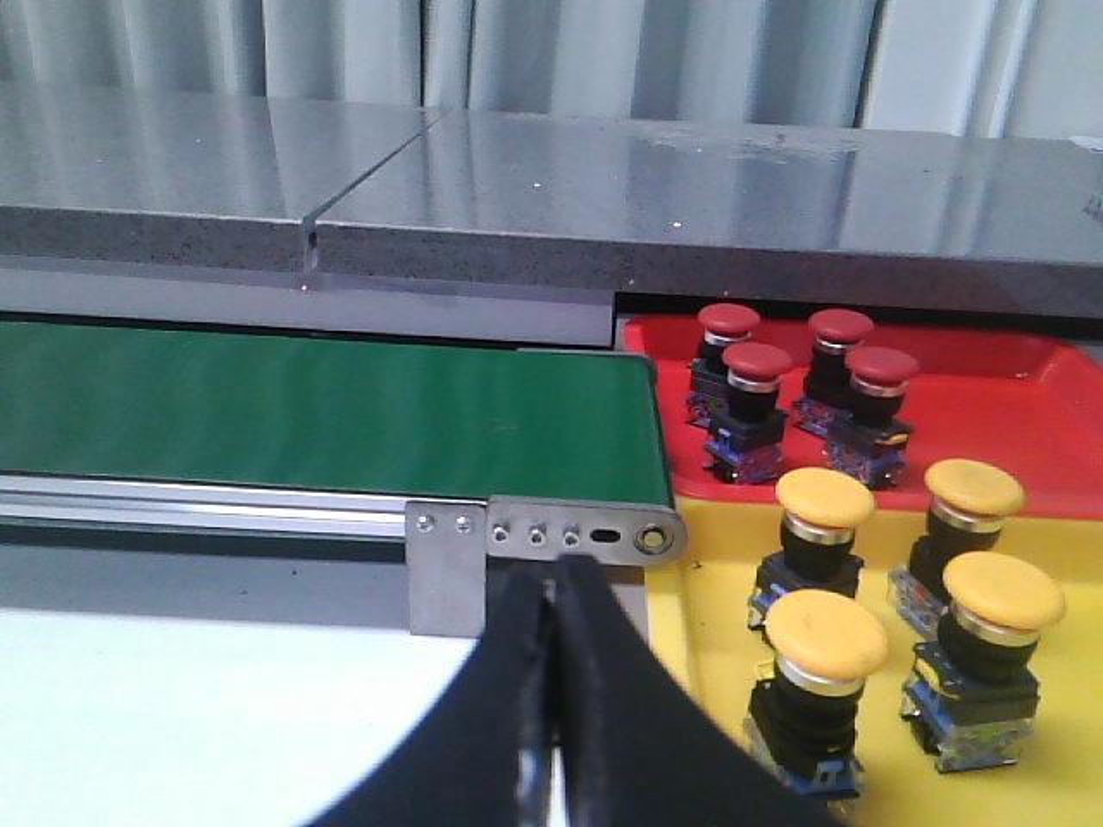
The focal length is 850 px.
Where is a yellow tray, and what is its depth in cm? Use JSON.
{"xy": [702, 641], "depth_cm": 37.3}
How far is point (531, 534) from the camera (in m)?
0.342
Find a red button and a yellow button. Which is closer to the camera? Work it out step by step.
Red button: pixel (752, 360), depth: about 45.9 cm
Yellow button: pixel (829, 636), depth: about 27.1 cm
Compare the depths: 27.1 < 45.9
Closer to the camera: yellow button
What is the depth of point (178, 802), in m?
0.295
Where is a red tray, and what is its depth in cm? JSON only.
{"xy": [1009, 400], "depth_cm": 60.1}
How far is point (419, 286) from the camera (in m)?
0.635
